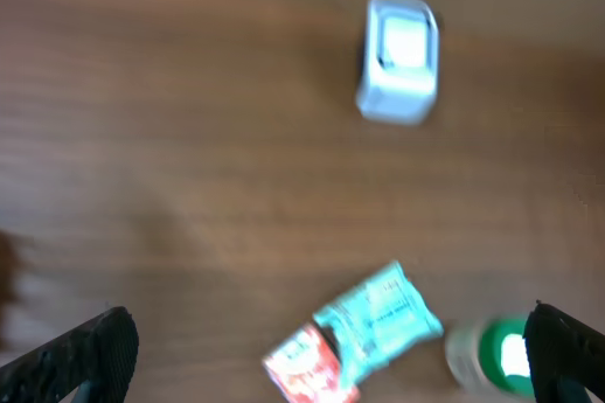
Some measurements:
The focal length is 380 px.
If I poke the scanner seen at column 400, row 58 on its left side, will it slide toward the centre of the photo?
no
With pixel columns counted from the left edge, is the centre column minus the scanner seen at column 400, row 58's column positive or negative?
negative
